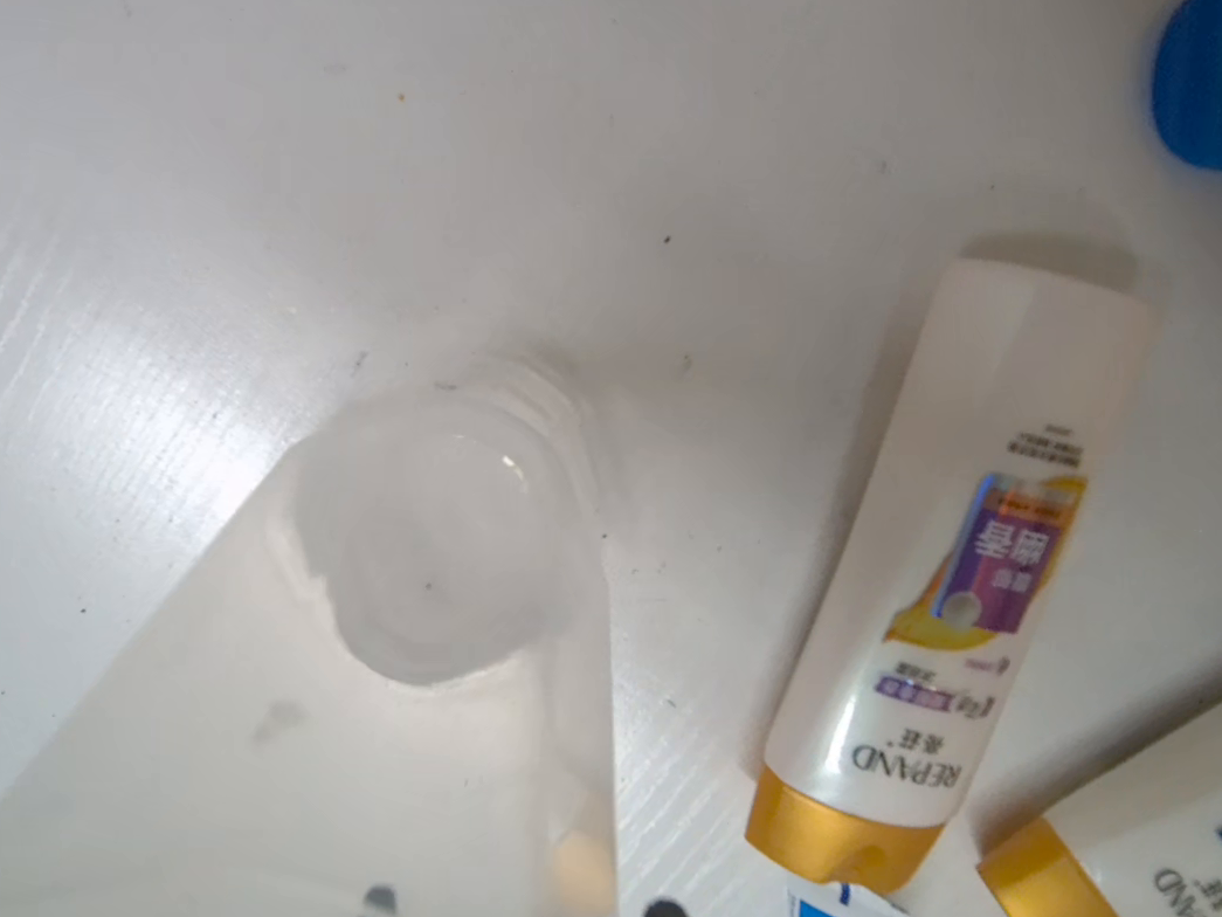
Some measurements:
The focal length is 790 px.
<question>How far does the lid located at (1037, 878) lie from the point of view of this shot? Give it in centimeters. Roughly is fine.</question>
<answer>17 centimeters.</answer>
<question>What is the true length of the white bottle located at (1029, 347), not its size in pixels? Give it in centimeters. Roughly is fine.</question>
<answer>12 centimeters.</answer>
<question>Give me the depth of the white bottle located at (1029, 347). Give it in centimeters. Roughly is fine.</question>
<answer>14 centimeters.</answer>
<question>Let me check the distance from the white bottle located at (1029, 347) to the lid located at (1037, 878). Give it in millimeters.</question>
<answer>109 millimeters.</answer>
